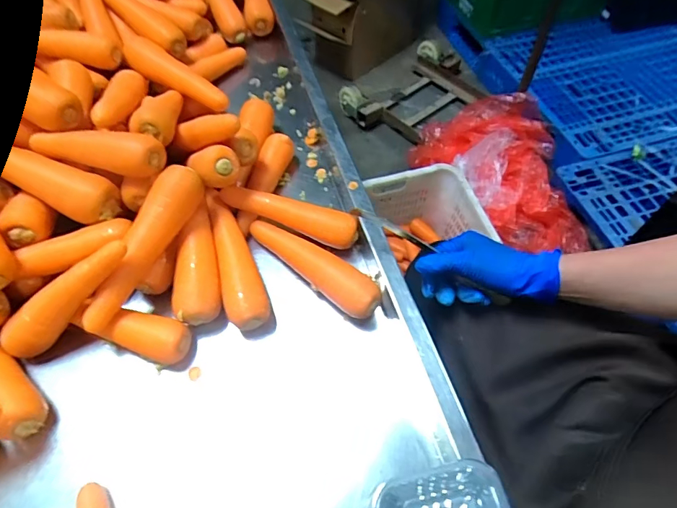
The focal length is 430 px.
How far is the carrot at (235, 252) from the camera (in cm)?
49.6
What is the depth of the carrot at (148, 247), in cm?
45.0
